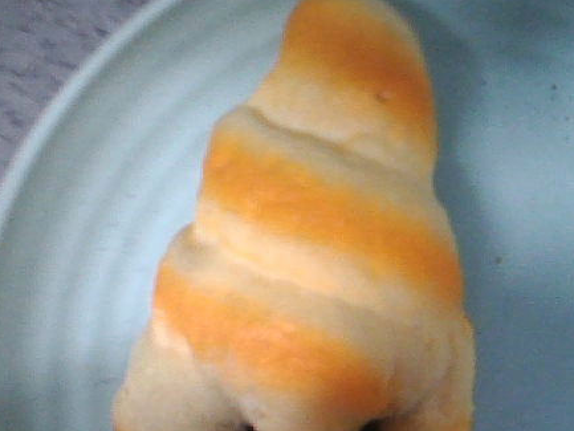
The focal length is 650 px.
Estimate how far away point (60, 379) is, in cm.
14.4
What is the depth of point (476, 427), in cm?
15.7
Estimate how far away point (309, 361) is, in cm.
9.9
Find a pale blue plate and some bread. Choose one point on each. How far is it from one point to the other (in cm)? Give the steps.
Pale blue plate: at (48, 321), depth ≈ 14.0 cm
Bread: at (312, 253), depth ≈ 10.7 cm
Difference in the image plane ≈ 5.8 cm
Depth difference = 14.0 - 10.7 = 3.3 cm
Straight-line distance = sqrt(difference in the image plane^2 + depth difference^2) = sqrt(5.8^2 + 3.3^2) = 6.7 cm
